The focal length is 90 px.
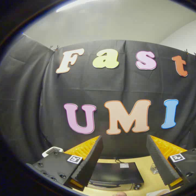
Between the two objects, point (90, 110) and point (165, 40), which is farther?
point (165, 40)

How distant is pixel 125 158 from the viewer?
1.976ft

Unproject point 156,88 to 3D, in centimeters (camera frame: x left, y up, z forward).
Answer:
(-46.5, 9.7, 60.3)

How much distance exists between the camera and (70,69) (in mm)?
775

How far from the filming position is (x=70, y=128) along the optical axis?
726 mm

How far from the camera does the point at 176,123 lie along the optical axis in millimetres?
533

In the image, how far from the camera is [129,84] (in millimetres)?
650

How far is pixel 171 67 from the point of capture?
1.918 feet

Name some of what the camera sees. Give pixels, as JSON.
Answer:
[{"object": "knob", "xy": [137, 186]}, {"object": "black toaster oven", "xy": [116, 174]}, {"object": "light wooden table", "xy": [147, 178]}]

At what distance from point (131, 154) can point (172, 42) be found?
229.5 cm

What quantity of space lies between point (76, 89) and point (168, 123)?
0.85 m

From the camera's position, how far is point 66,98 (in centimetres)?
75.2

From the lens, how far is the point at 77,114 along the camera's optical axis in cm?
71.6

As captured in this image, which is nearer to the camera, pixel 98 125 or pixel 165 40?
pixel 98 125

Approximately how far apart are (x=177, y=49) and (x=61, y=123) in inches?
60.22

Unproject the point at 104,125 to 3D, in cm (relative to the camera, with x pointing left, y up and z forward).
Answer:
(-3.8, -24.4, 65.8)

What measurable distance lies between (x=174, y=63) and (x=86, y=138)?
116.5 centimetres

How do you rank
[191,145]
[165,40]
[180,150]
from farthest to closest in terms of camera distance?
[165,40], [191,145], [180,150]
